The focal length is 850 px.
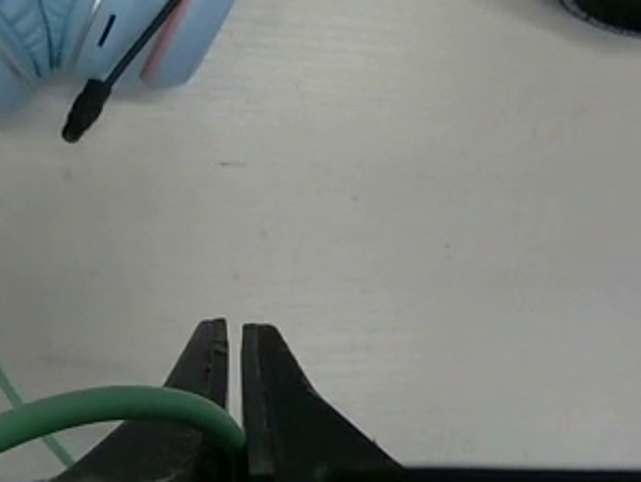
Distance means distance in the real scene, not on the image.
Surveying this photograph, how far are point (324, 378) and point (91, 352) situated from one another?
3.69 inches

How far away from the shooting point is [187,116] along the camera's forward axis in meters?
0.314

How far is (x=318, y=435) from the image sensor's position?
0.090 m

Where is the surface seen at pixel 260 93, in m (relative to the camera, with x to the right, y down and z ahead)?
(-0.023, -0.057, 0.321)

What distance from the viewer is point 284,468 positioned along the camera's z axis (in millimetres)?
79

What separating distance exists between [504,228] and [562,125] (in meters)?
0.049

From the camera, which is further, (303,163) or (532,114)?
(532,114)

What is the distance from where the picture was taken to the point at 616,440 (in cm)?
38.9

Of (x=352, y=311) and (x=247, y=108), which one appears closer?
(x=247, y=108)

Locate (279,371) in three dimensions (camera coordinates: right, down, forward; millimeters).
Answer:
(-5, 17, 110)

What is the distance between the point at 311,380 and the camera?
1.126ft

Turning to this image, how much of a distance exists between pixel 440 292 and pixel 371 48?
103mm

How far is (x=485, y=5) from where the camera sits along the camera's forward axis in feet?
1.123

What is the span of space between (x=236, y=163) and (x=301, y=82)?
4.0 centimetres

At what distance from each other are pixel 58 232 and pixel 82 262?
0.047 ft

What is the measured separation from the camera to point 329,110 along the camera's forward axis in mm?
330

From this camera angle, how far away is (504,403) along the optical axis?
1.215ft

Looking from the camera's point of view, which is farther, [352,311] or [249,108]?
[352,311]

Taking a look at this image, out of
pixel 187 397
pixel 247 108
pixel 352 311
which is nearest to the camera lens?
pixel 187 397

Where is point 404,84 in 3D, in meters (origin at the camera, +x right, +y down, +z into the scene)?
(0.033, -0.062, 0.337)

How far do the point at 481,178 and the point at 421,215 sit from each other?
30mm

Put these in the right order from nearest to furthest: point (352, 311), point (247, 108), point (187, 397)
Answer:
point (187, 397)
point (247, 108)
point (352, 311)

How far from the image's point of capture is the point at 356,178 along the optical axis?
337 millimetres
